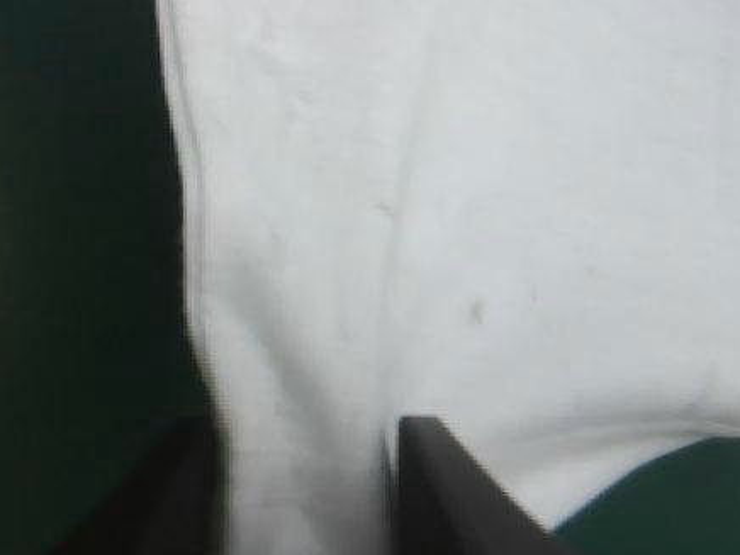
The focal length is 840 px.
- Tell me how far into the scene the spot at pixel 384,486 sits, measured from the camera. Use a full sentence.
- Measured from the camera, the spot at pixel 384,486 is 120 millimetres away.
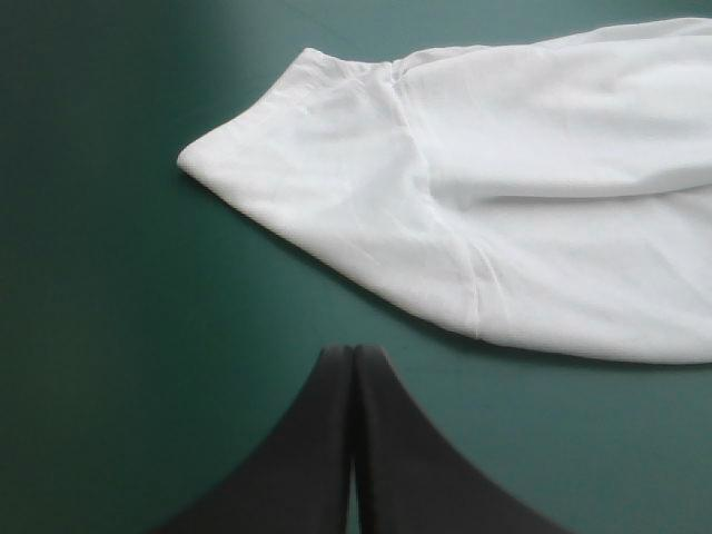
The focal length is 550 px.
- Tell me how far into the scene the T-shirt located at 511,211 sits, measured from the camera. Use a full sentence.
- Measured from the camera, the T-shirt located at 511,211 is 294 millimetres away.
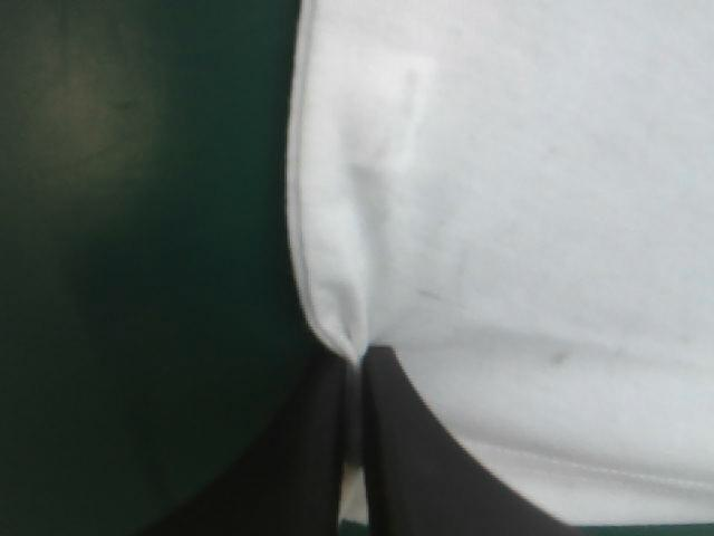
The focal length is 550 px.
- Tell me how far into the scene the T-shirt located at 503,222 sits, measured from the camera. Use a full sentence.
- Measured from the camera, the T-shirt located at 503,222 is 106 millimetres away.
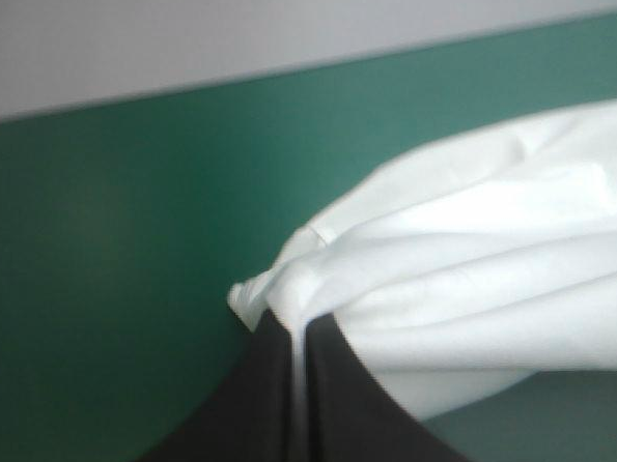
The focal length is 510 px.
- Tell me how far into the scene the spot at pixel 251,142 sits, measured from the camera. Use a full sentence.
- Measured from the camera, the spot at pixel 251,142 is 407 millimetres away.
